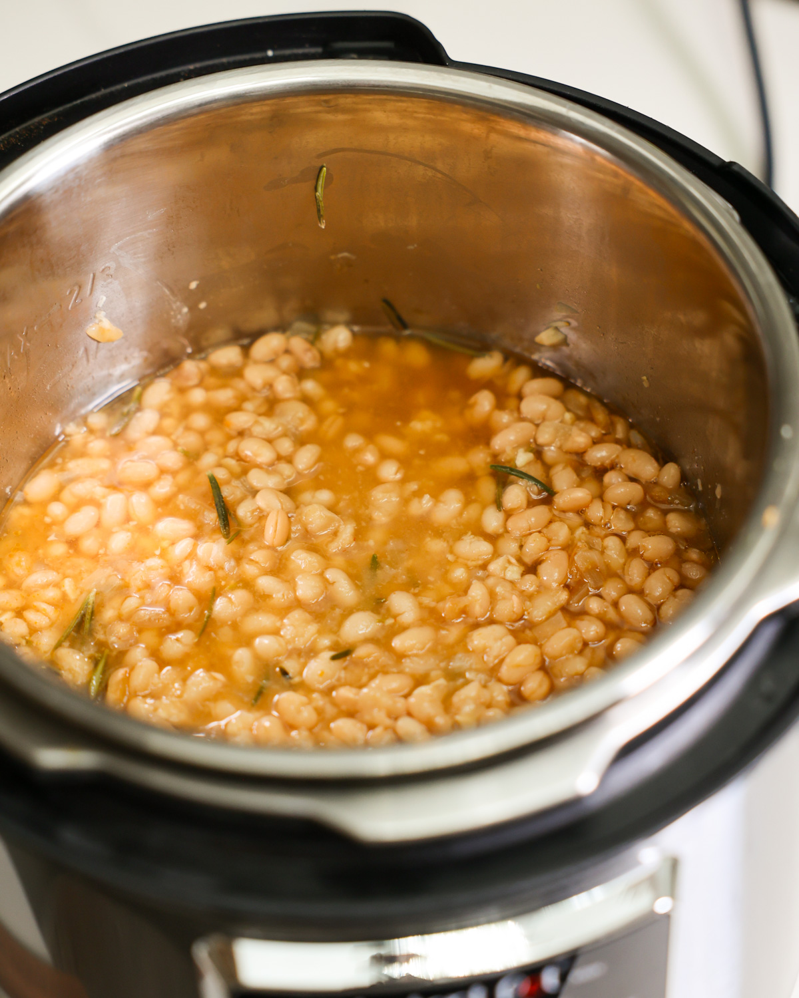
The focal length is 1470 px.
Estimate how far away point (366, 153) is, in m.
0.39
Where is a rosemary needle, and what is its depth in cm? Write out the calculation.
Position in the image: (220, 507)
Opposite edges: (209, 471), (227, 539)
Span in pixels = √((227 - 209)² + (539 - 471)²) = 70 px
Physical span ≈ 1.8 cm
Distance = focal length · physical span / span in pixels = 1470 · 1.8 / 70 = 37.8 cm
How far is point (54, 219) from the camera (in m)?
0.37
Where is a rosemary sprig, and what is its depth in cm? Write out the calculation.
Position in the image: (521, 475)
Opposite edges: (489, 464), (554, 492)
Span in pixels = √((554 - 489)² + (492 - 464)²) = 71 px
Physical span ≈ 1.9 cm
Distance = focal length · physical span / span in pixels = 1470 · 1.9 / 71 = 39.3 cm
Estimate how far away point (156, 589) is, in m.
0.37
